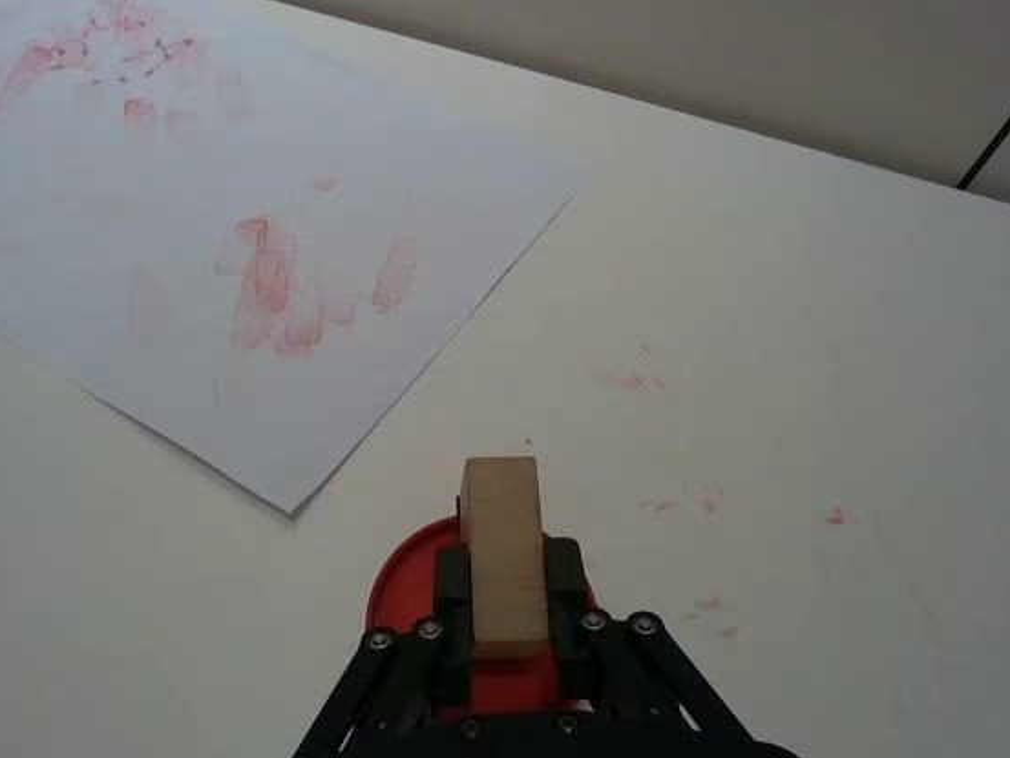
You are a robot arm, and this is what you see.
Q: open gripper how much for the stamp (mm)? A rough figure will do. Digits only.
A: 17
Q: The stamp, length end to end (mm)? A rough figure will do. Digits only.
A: 46
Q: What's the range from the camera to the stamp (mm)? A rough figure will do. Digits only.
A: 165
